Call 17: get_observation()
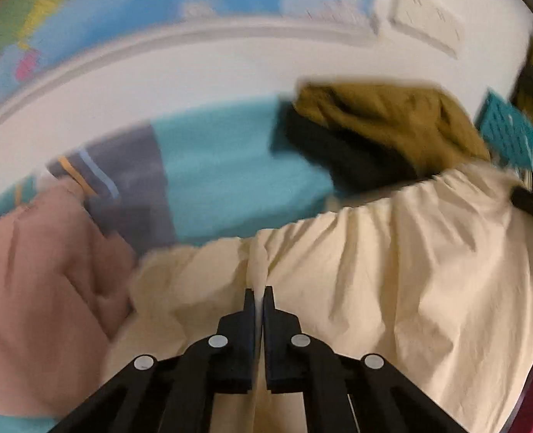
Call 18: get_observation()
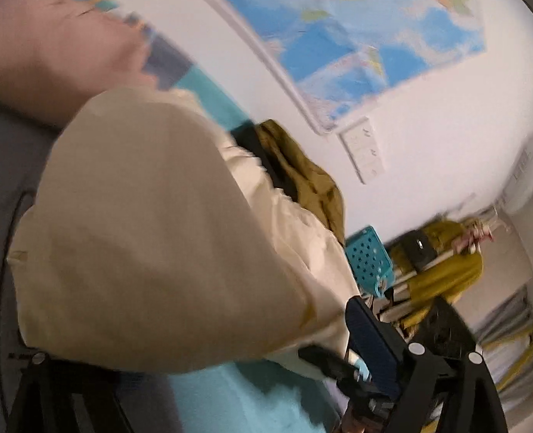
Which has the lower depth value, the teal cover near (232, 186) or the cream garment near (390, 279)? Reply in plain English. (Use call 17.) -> The cream garment is nearer the lens.
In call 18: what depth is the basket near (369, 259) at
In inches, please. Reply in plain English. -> That's 36.3 inches.
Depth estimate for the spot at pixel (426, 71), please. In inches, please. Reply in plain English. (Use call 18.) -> Roughly 15.5 inches.
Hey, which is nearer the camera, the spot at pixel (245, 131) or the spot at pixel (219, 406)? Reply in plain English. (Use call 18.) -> the spot at pixel (219, 406)
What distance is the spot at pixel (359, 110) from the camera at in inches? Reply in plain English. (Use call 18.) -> Close to 19.4 inches.
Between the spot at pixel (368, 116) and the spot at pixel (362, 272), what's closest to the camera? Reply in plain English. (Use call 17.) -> The closer one is the spot at pixel (362, 272).
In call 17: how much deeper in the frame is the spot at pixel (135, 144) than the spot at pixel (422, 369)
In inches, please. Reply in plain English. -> Estimated 6.2 inches.
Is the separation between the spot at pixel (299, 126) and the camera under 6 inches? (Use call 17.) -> Nope.
